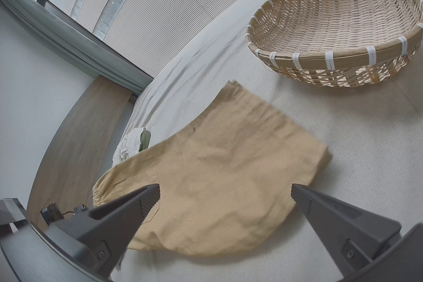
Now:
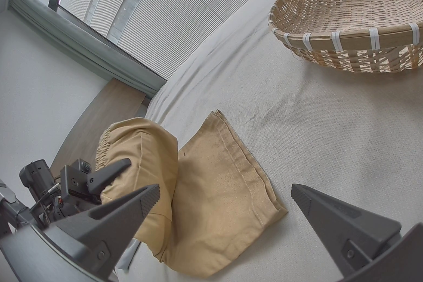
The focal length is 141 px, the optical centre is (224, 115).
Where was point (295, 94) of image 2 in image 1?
[266, 102]
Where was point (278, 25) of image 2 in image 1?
[256, 36]
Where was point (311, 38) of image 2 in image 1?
[276, 57]
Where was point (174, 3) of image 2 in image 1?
[163, 1]
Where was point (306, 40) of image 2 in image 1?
[272, 58]
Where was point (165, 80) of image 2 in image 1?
[151, 78]
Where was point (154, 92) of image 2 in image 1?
[141, 90]
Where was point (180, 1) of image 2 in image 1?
out of view
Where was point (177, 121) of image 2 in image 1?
[163, 121]
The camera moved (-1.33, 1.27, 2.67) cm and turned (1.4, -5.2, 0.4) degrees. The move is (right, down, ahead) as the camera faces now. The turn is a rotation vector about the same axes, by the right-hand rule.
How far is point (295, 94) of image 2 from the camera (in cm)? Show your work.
Match in image 1: (266, 102)
Lens distortion: too large to triangulate
Depth ≈ 18.8 cm
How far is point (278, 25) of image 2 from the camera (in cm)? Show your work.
Match in image 1: (256, 36)
Lens distortion: too large to triangulate
Depth ≈ 20.1 cm
